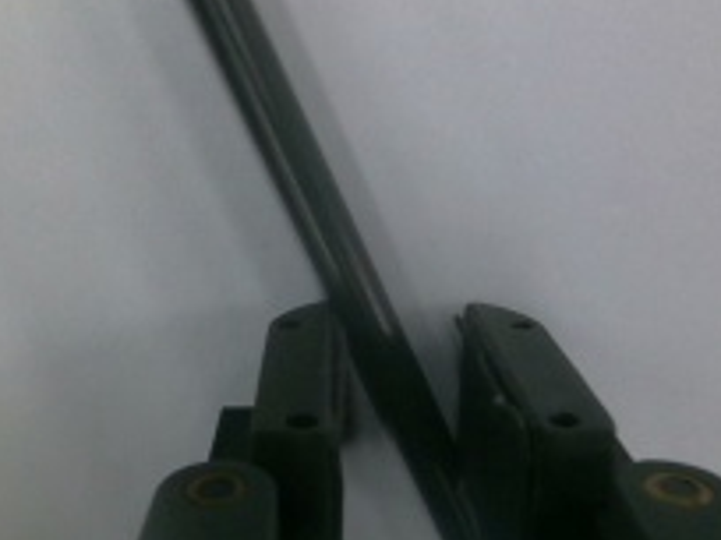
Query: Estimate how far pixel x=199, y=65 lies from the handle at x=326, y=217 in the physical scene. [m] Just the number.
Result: 0.026
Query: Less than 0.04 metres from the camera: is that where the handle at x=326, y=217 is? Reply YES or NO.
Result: NO.
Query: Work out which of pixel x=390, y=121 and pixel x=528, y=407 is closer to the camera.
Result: pixel x=528, y=407
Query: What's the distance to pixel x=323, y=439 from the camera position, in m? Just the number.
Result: 0.067
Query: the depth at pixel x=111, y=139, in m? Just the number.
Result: 0.102
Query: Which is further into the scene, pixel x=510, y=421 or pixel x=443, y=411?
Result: pixel x=443, y=411
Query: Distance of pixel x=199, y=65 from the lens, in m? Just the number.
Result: 0.100
